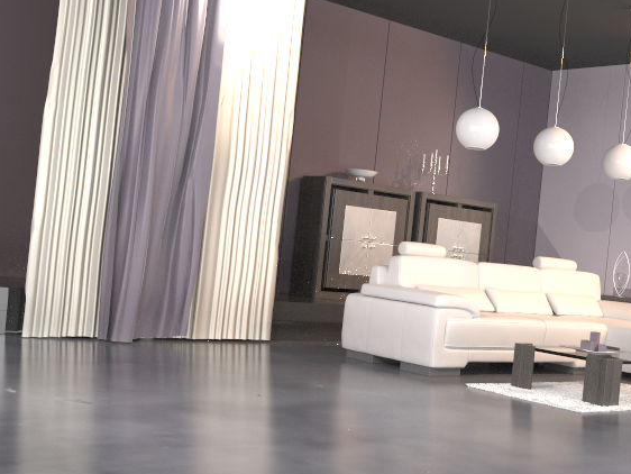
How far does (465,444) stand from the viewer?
412 centimetres

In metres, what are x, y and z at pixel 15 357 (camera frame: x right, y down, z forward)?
(-1.60, 0.65, 5.47)

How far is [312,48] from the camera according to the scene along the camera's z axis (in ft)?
29.7

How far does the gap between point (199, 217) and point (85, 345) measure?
1192mm

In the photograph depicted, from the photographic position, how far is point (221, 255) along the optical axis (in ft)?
23.7

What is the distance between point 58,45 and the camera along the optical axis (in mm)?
6425

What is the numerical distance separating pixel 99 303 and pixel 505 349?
2739 mm

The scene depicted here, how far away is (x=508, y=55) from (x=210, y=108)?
4698 millimetres

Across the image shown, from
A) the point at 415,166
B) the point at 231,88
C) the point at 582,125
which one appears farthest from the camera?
the point at 582,125

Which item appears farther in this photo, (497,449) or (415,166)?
(415,166)

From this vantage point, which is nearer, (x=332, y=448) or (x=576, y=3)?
(x=332, y=448)

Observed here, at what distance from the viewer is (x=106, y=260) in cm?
659

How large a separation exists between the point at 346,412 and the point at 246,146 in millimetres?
3136

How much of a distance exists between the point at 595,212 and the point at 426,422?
21.3 feet

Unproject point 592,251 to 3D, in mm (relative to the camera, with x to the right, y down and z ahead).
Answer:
(2960, 150, 10455)

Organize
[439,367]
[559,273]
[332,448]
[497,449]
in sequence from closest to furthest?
[332,448] → [497,449] → [439,367] → [559,273]

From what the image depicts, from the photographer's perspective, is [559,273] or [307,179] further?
[307,179]

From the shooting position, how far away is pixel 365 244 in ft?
29.6

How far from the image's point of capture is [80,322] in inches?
261

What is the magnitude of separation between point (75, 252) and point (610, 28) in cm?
522

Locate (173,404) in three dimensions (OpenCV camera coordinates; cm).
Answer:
(-62, 74, 444)

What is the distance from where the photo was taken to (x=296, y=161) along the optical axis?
29.6 ft

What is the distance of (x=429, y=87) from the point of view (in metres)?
9.97
